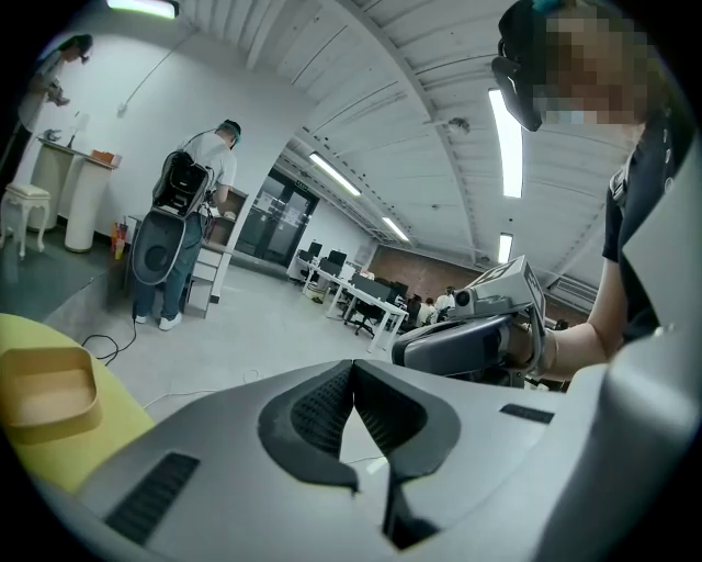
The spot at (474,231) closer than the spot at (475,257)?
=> yes
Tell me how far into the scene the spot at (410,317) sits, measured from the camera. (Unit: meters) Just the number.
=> 3.70
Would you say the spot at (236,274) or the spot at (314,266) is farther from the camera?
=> spot at (314,266)
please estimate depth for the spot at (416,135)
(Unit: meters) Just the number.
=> 1.59
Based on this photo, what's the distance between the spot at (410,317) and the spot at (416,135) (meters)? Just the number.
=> 3.46
